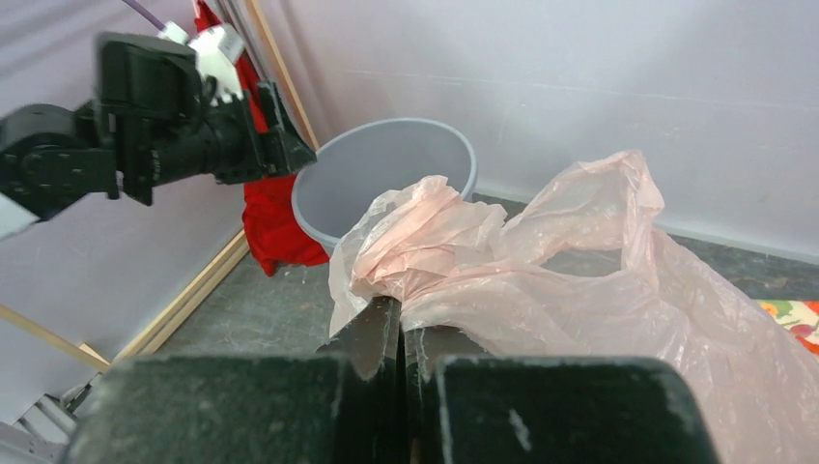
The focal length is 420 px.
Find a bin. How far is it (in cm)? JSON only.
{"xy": [367, 183], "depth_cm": 66.0}
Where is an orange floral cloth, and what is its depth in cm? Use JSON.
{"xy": [797, 314], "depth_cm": 56.1}
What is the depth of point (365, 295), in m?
0.12
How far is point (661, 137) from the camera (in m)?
0.63
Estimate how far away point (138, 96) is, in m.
0.32
